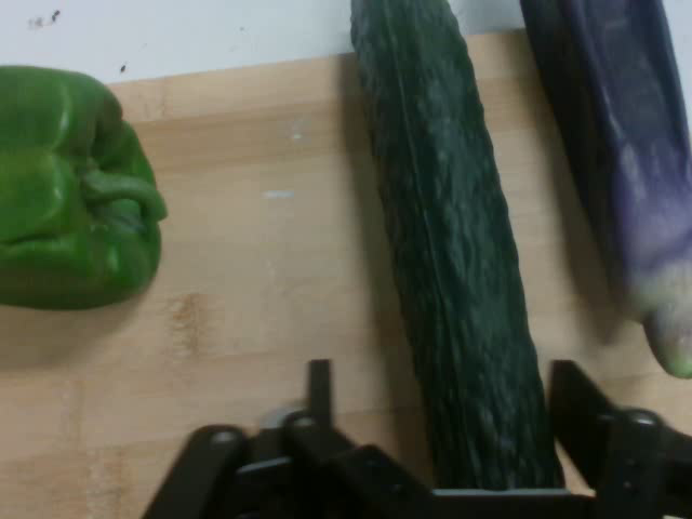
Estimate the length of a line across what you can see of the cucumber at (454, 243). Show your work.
Actual size ≈ 3.5 cm
Edges: (392, 256), (512, 232)
Size in pixels = √((512 - 392)² + (256 - 232)²) = 122 px
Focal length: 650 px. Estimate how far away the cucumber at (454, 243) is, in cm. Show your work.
Depth = focal length × actual size / size in pixels = 650 × 3.5 / 122 = 18.6 cm
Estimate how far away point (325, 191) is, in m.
0.238
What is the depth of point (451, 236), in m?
0.182
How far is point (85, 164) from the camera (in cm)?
19.4
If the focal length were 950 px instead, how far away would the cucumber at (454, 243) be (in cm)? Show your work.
Depth = focal length × actual size / size in pixels = 950 × 3.5 / 122 = 27.3 cm
